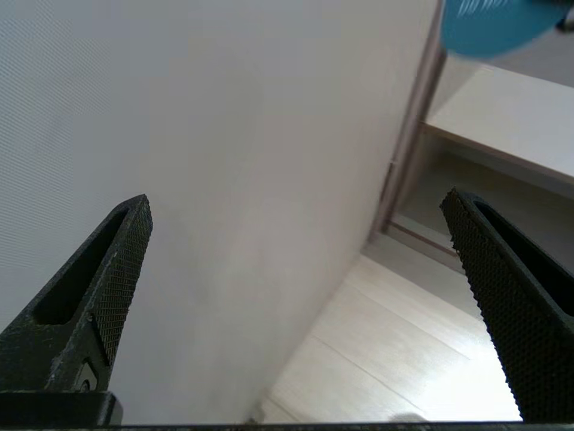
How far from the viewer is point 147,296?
1.183 ft

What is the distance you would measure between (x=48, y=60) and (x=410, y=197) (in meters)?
1.169

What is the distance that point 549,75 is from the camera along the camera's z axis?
48.32 inches

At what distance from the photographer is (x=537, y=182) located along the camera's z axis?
134.6cm

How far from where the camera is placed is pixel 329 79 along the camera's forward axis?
1.668 ft

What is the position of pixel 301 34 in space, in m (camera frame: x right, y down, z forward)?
(0.014, -0.192, 0.414)

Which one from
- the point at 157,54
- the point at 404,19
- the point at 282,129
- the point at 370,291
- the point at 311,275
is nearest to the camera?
the point at 157,54

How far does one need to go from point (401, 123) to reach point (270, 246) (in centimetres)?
52.9

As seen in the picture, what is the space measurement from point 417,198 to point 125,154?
1.117 m

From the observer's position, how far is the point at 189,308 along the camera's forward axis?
44.0 centimetres

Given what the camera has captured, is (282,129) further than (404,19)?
No

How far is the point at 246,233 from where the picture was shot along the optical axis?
489mm

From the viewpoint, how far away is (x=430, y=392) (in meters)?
0.899

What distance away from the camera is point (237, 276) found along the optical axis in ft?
1.691

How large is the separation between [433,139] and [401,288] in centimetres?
43.9

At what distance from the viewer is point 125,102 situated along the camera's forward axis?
0.874 ft

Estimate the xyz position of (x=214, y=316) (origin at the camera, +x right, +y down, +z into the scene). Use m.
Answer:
(-0.096, 0.133, 0.502)

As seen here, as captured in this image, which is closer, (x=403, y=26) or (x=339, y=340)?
(x=403, y=26)

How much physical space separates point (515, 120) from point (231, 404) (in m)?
0.987

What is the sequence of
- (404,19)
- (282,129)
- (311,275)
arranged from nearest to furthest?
1. (282,129)
2. (404,19)
3. (311,275)

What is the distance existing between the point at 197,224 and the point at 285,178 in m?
0.169

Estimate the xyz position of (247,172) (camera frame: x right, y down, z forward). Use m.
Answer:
(-0.046, -0.048, 0.433)

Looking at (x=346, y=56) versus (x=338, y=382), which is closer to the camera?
(x=346, y=56)
